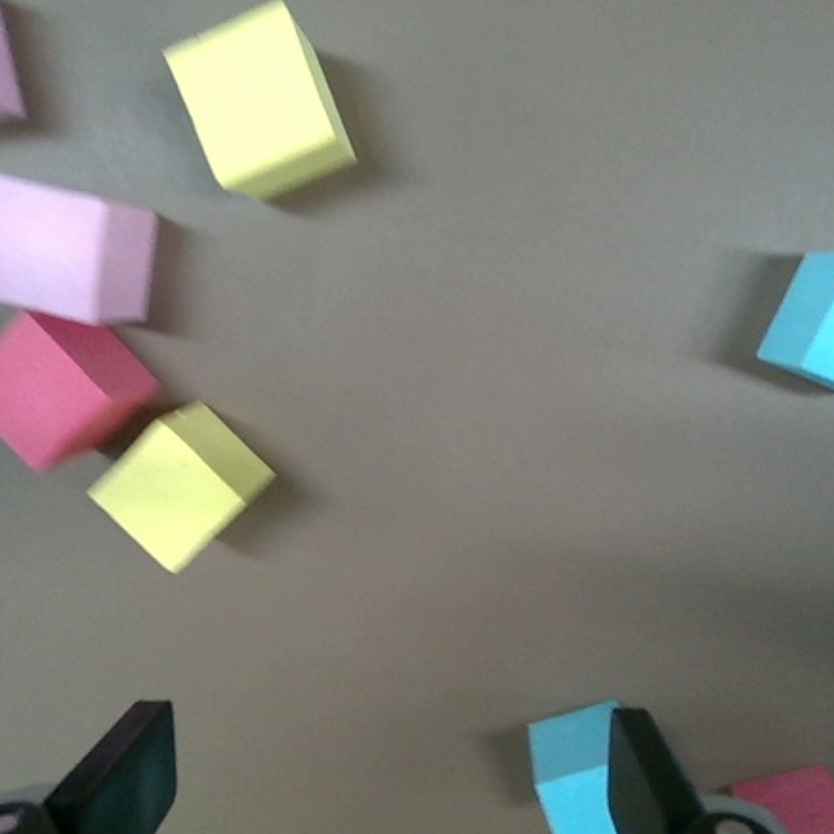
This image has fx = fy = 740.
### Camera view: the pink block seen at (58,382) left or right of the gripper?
Left.

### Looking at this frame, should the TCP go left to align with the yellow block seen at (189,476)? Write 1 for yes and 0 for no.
1

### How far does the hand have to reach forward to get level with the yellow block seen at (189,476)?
21.9 centimetres.

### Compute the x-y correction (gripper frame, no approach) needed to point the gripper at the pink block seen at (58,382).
Left by 18.4 centimetres, up by 8.6 centimetres.

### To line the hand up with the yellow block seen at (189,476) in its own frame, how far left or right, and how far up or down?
Left by 11.8 centimetres, up by 3.8 centimetres.

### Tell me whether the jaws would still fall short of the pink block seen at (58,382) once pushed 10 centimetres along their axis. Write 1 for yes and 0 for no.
1

